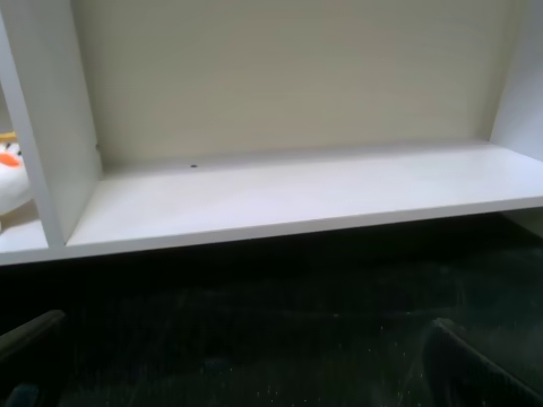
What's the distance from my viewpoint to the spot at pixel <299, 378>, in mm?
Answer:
~286 mm
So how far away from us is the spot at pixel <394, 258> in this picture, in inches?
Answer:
~17.0 in
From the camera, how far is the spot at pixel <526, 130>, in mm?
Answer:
~493 mm
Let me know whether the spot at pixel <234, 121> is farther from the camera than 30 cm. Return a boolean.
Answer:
true
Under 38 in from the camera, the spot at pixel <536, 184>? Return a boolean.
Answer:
true
